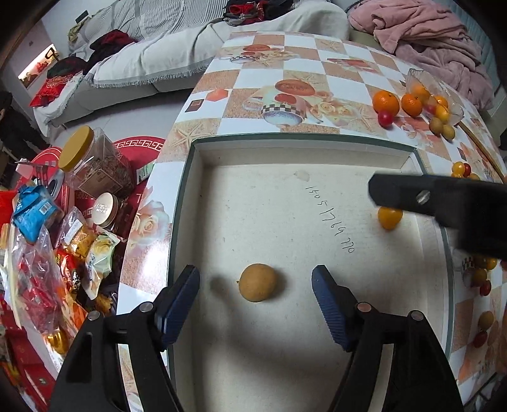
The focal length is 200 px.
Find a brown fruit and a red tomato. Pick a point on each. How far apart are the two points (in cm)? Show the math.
Brown fruit: pixel (257, 280), depth ≈ 11.5 cm
Red tomato: pixel (386, 119), depth ≈ 17.5 cm
Offset in the image plane ≈ 22.1 cm
Depth offset = 17.5 - 11.5 = 6.0 cm
Total distance = √(offset in the image plane² + depth offset²) = √(22.1² + 6.0²) = 22.9 cm
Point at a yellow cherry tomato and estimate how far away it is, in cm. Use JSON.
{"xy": [389, 218], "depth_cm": 12.8}
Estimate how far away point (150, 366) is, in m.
0.042
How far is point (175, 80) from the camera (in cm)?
78.4
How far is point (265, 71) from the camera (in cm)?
23.7
